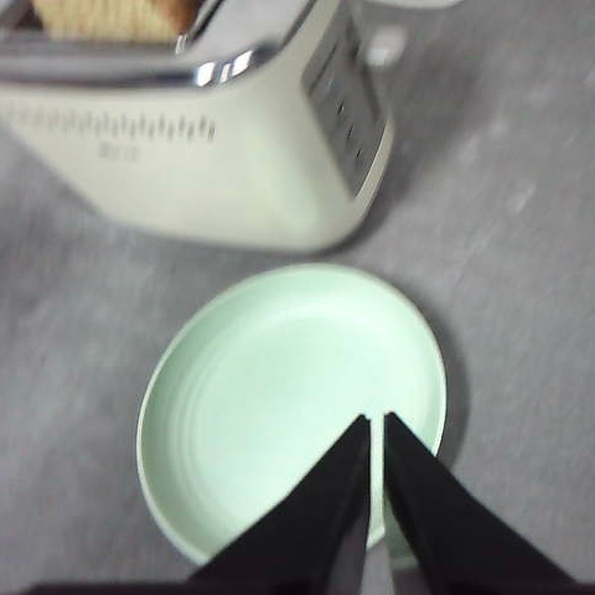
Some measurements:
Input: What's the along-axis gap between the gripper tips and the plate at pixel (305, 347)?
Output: 248 millimeters.
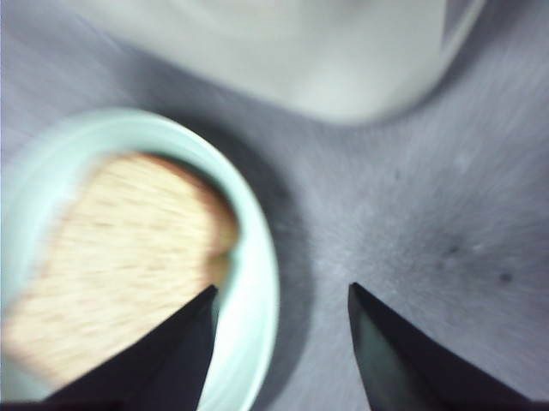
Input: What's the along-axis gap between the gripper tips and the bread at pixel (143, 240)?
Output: 87 millimeters.
